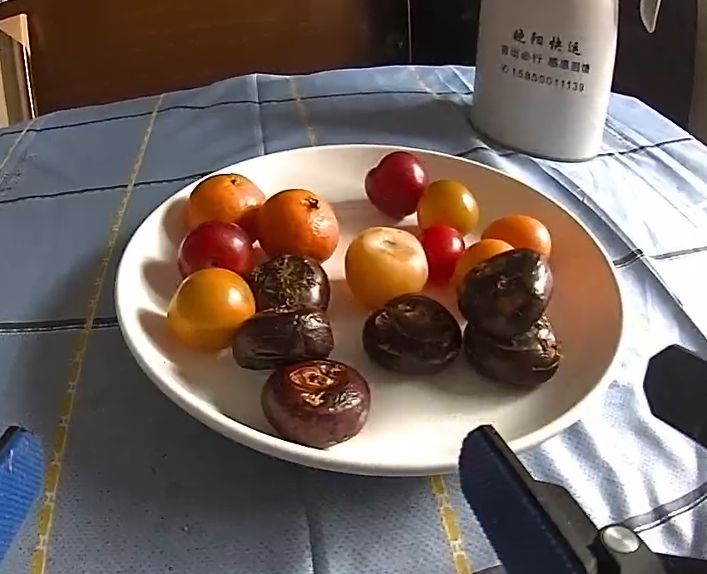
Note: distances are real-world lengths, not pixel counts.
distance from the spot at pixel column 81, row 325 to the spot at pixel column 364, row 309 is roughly 15.3 cm
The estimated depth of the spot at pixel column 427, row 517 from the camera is 18.1 cm.
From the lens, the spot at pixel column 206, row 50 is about 102.6 cm away.
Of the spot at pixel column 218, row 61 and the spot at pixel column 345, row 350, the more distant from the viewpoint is the spot at pixel column 218, row 61.
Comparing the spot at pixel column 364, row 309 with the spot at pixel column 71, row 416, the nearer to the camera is the spot at pixel column 71, row 416.
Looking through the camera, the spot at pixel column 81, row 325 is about 24.8 cm away.
